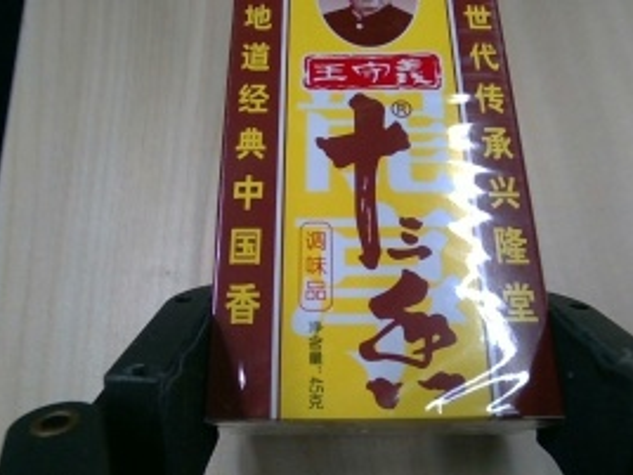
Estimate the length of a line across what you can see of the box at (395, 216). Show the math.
Actual size ~ 5.1 cm
Endpoints: (220, 216), (532, 216)
Size in the image = 532 - 220 = 312 px
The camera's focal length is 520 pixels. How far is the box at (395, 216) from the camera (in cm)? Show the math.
Distance from the camera = focal length * actual size / size in the image = 520 * 5.1 / 312 = 8.5 cm
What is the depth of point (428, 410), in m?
0.073
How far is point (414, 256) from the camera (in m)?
0.081
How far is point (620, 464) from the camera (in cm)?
6.5
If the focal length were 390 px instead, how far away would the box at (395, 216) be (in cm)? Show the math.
Distance from the camera = focal length * actual size / size in the image = 390 * 5.1 / 312 = 6.4 cm
